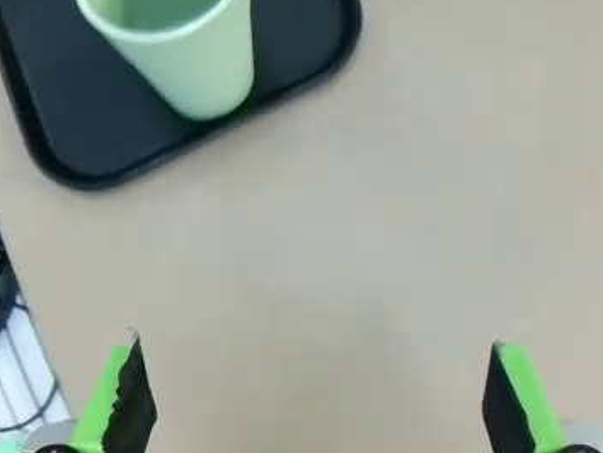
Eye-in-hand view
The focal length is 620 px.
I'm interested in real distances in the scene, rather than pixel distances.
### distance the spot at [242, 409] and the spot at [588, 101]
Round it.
34 centimetres

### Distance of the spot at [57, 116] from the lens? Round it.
43 centimetres

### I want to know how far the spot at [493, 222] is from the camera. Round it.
42 centimetres

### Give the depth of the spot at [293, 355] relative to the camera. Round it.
41 centimetres

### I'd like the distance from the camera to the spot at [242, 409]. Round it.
40 centimetres

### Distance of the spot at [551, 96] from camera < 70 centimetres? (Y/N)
Y

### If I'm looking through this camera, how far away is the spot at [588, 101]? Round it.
43 centimetres

